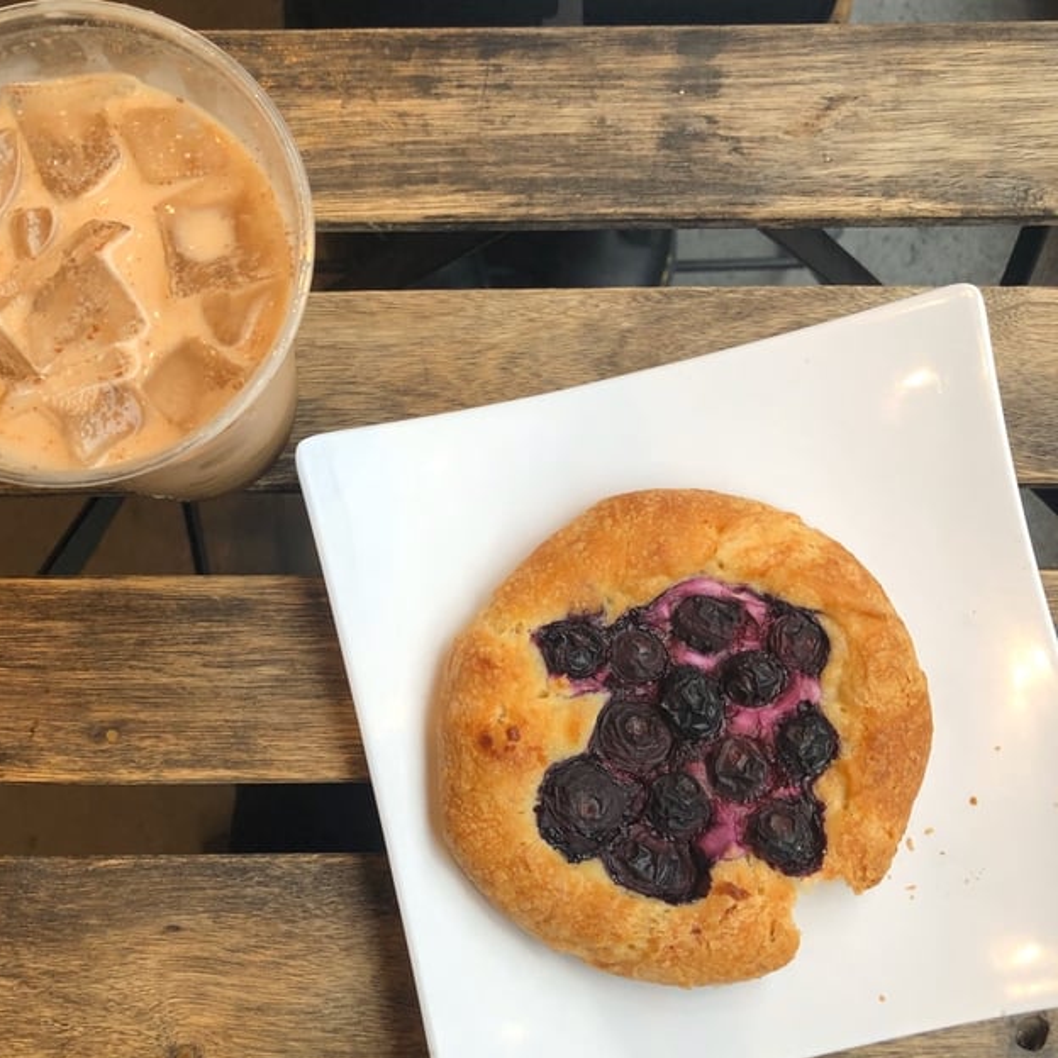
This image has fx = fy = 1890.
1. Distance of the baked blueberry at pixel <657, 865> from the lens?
39.2 cm
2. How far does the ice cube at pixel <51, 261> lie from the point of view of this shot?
38.3 cm
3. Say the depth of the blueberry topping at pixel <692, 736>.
39.1 cm
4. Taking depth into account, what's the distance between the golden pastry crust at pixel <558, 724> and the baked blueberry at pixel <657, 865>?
3.6 cm
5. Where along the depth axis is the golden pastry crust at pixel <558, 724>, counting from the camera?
39.6 cm
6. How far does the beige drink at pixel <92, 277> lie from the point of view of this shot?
37.9 cm
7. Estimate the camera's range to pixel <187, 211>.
38.7 cm
